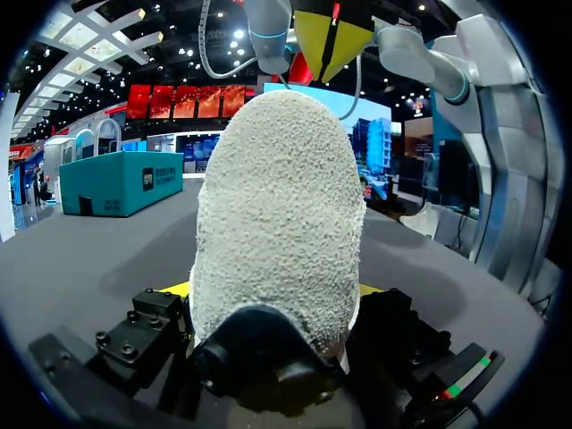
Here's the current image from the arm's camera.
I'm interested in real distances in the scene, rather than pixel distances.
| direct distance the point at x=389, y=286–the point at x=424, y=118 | 5.32 m |
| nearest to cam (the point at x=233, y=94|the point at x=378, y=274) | the point at x=378, y=274 |
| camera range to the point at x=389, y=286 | 0.16 m |
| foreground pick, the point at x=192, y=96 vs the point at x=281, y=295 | the point at x=281, y=295 |
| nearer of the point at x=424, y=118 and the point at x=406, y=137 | the point at x=424, y=118 |
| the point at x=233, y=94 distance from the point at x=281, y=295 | 5.89 m |
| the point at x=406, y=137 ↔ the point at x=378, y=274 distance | 5.50 m |
